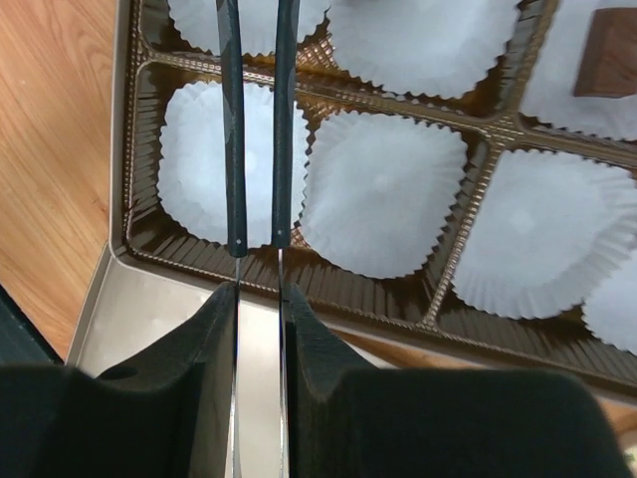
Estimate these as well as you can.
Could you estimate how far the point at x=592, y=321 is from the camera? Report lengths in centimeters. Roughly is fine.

23 cm

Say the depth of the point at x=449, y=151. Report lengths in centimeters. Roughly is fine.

20 cm

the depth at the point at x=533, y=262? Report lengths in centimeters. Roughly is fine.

24 cm

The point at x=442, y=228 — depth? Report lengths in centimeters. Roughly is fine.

21 cm

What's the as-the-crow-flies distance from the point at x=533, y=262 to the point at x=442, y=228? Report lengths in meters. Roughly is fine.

0.06 m

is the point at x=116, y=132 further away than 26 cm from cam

no

